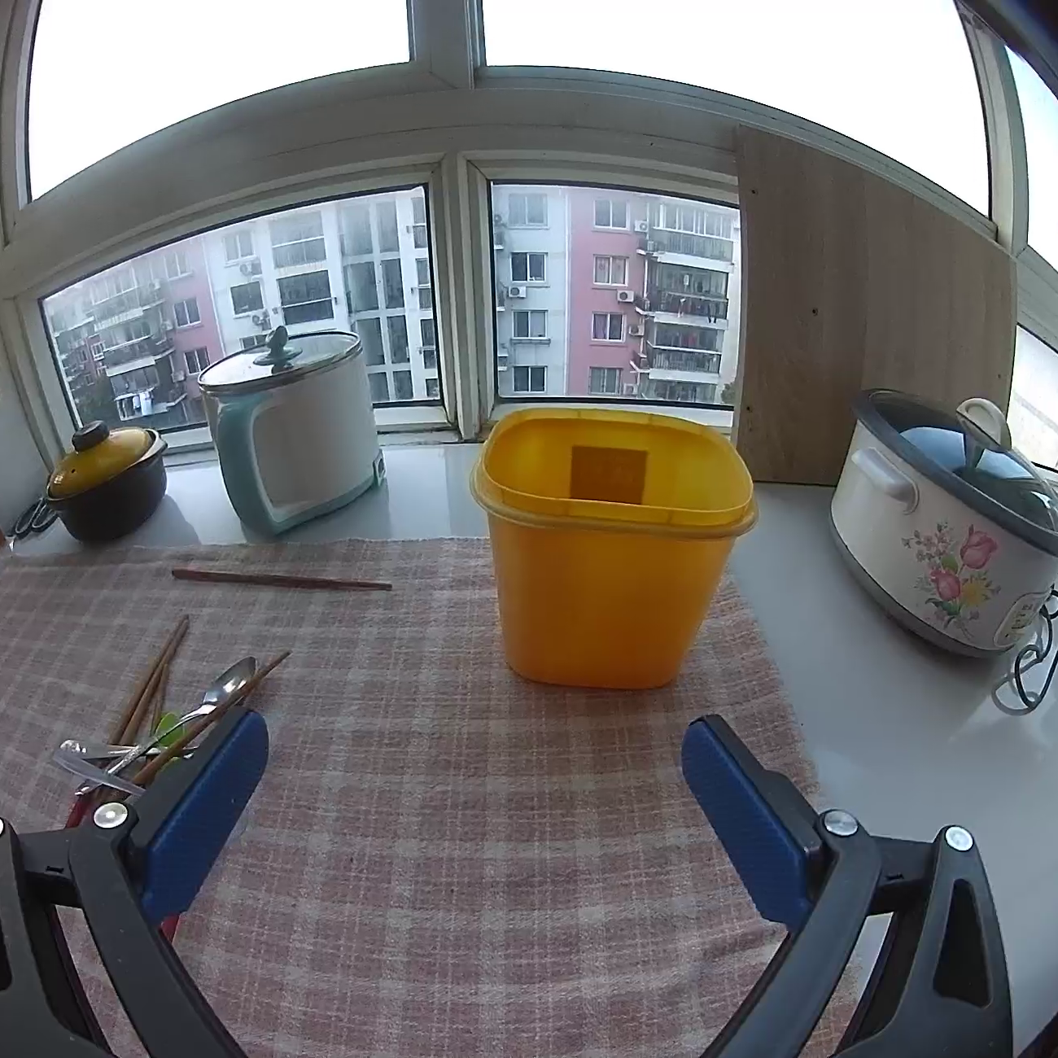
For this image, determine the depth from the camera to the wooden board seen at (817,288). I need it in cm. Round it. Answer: 38 centimetres
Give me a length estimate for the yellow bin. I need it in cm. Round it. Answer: 17 centimetres
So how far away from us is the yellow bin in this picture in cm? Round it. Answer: 21 centimetres
